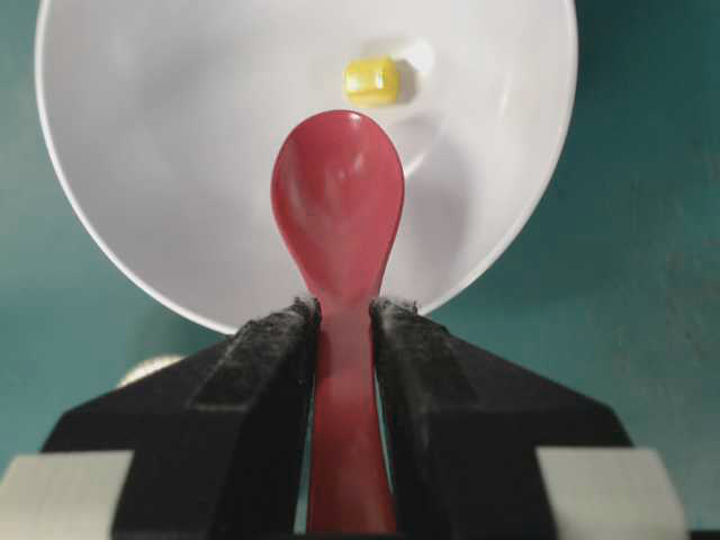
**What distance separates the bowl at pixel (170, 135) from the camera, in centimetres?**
23.8 centimetres

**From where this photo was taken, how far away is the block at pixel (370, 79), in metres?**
0.231 metres

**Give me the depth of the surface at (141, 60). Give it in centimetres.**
22.8 centimetres

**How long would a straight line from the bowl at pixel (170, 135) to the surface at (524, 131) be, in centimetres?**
11.4 centimetres

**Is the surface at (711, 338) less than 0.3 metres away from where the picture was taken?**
Yes

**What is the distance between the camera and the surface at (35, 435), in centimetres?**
30.9 centimetres

